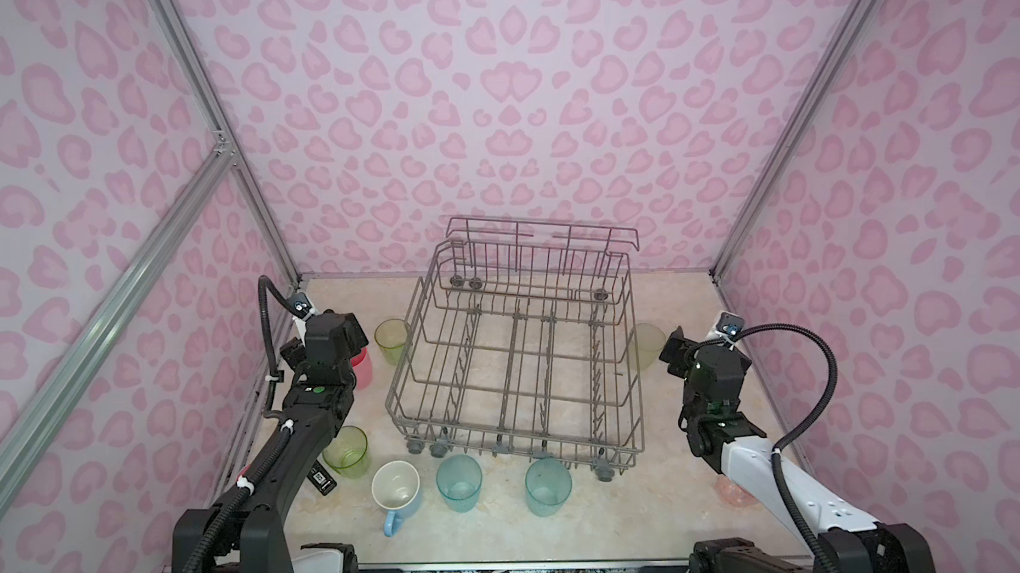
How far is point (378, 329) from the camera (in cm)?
100.2
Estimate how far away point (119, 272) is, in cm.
69.0
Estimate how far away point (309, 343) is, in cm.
63.1
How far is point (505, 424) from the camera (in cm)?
90.5
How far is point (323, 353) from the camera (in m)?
0.635
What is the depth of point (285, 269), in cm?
121.5
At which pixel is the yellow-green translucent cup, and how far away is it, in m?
(392, 348), 0.980 m
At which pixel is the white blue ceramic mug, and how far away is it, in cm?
(393, 480), 78.1 cm
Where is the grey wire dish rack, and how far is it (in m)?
(516, 336), 1.052 m
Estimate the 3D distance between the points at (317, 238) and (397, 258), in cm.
21.1
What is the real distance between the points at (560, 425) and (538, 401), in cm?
7.1
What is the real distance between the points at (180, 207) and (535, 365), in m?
0.761
